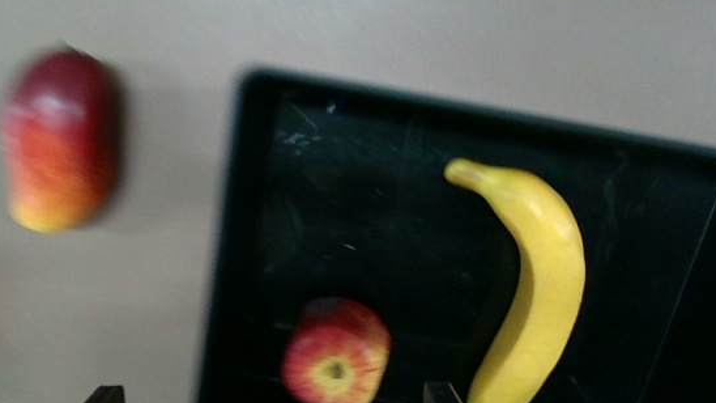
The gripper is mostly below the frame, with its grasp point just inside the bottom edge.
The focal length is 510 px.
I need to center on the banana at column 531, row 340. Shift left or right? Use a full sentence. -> In the photo, the banana at column 531, row 340 is found to the right of the gripper.
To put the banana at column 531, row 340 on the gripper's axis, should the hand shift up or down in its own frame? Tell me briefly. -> Go down.
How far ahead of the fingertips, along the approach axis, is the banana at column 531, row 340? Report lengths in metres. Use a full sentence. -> In the gripper's forward direction, the gap from the tips to the banana at column 531, row 340 measures 0.17 m.
